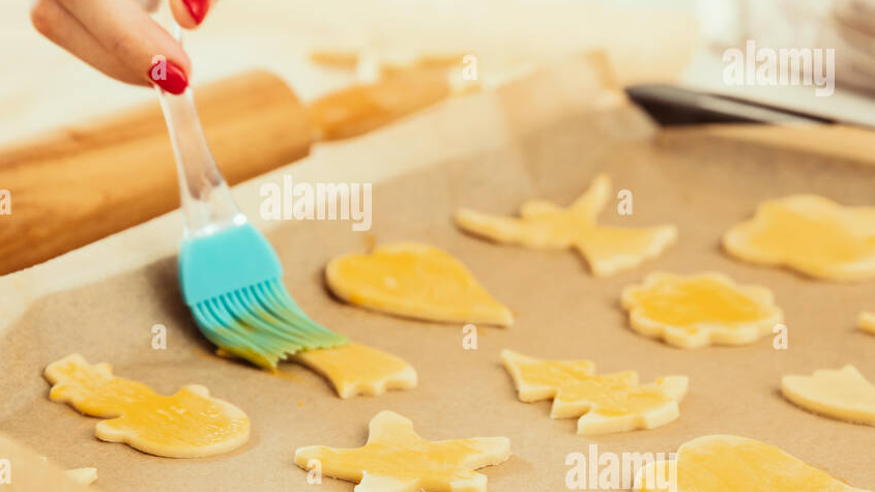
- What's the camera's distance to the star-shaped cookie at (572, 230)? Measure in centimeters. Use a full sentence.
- Measured from the camera, the star-shaped cookie at (572, 230) is 66.8 cm away.
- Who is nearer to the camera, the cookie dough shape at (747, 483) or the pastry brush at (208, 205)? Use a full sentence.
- Of the cookie dough shape at (747, 483) and the pastry brush at (208, 205), nearest the camera position is the cookie dough shape.
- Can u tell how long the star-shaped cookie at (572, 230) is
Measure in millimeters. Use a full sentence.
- The overall length of the star-shaped cookie at (572, 230) works out to 73 mm.
